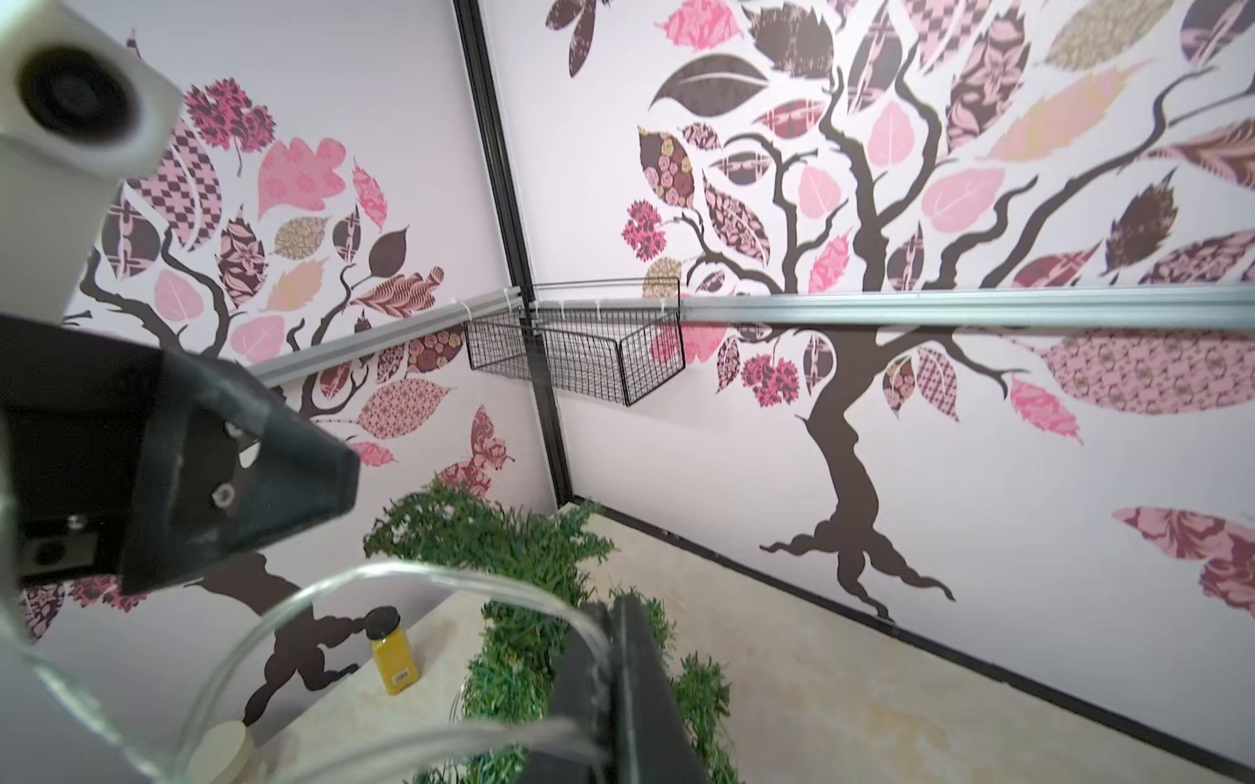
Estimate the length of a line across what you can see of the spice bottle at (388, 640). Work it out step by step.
Actual size ≈ 11.5 cm
Edges: (377, 607), (404, 688)
Apparent size = √((404 - 377)² + (688 - 607)²) = 85 px
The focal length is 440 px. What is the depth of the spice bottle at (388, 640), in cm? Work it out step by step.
Distance = focal length × actual size / apparent size = 440 × 11.5 / 85 = 59.5 cm
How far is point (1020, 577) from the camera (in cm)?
53.5
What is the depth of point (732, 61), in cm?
53.5
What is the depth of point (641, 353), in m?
0.767
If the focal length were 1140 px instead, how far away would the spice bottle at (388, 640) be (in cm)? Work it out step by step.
Distance = focal length × actual size / apparent size = 1140 × 11.5 / 85 = 154.2 cm
